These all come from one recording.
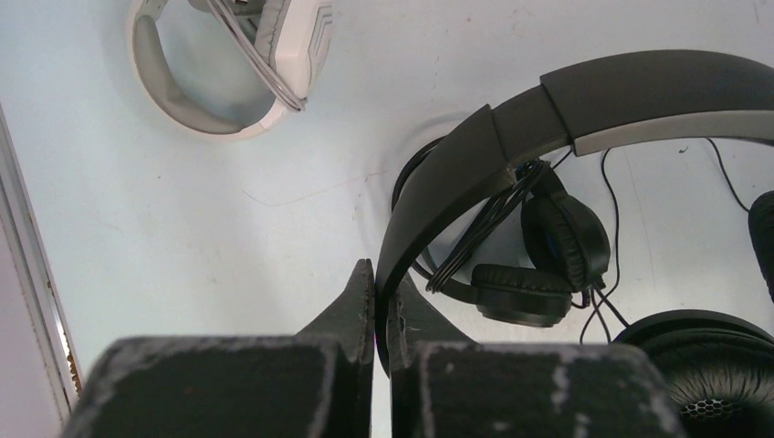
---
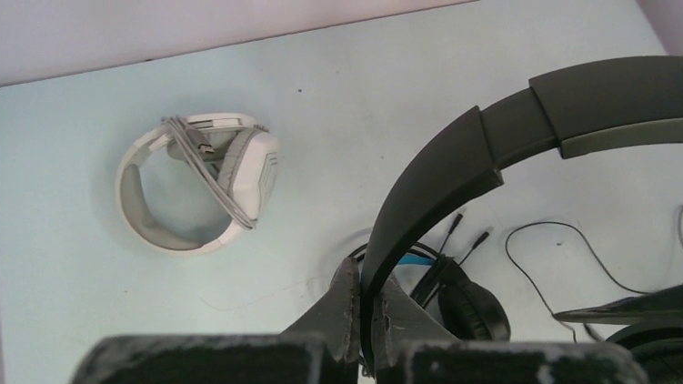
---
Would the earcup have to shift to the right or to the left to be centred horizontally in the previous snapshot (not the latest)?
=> left
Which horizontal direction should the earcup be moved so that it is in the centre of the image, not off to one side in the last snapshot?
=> left
